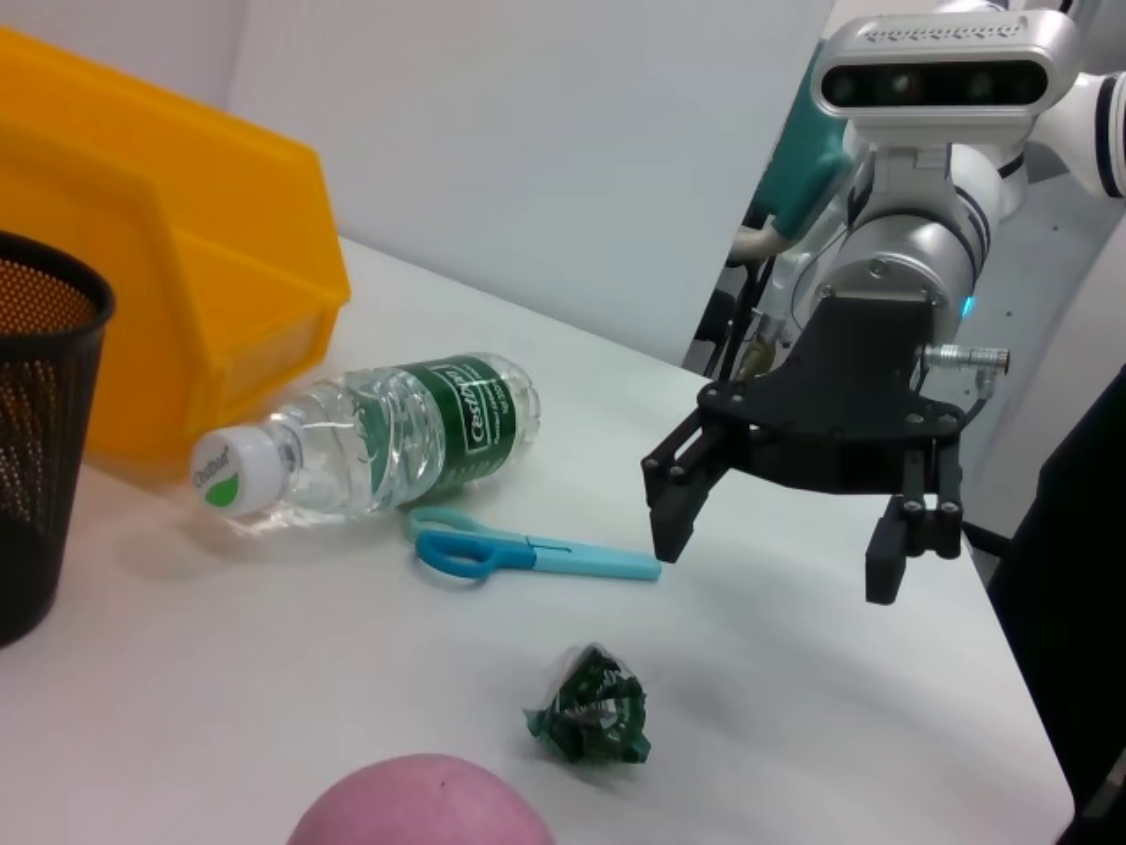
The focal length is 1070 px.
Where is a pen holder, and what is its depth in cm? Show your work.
Position in the image: (57, 303)
Endpoints: (57, 250), (57, 585)
Apparent size = 585 - 250 = 335 px
Actual size: about 10.5 cm
Depth = focal length * actual size / apparent size = 1070 * 10.5 / 335 = 33.5 cm
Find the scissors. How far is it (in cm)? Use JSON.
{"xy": [463, 546], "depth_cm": 45.4}
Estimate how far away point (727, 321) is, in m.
2.426
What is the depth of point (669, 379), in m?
0.778
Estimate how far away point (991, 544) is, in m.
2.425
